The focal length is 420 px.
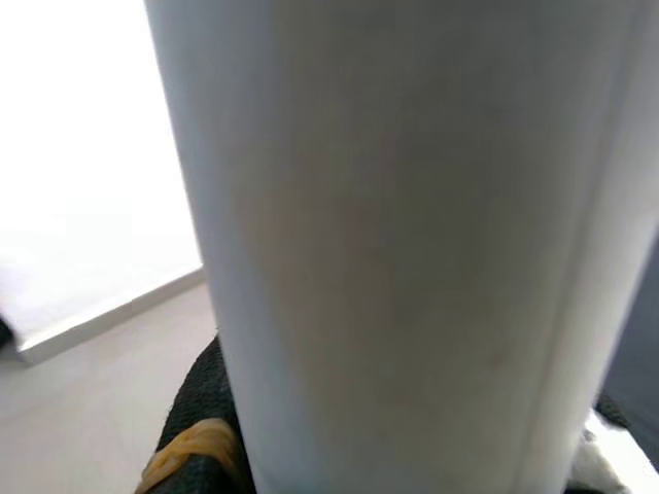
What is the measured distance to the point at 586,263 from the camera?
5.3 centimetres

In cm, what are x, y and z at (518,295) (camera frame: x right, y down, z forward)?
(2.3, 0.6, 5.0)

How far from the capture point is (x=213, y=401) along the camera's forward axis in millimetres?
68

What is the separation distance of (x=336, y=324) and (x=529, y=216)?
0.026 m

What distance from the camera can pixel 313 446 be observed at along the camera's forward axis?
0.062m

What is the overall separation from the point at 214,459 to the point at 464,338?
0.042 meters

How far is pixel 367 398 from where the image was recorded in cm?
5.6

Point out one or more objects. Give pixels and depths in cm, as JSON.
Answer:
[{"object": "leg", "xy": [411, 247], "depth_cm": 4.6}]

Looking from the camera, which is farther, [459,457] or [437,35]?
[459,457]

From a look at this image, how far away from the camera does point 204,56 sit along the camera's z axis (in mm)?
45

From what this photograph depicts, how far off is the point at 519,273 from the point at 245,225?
33 millimetres

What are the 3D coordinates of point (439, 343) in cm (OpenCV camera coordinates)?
(1.3, 1.2, 5.1)

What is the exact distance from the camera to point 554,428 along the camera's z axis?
62 millimetres

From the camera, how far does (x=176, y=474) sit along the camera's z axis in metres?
0.062

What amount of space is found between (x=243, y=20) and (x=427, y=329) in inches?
1.57

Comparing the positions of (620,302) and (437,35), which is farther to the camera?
(620,302)

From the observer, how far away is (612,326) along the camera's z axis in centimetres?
6.5
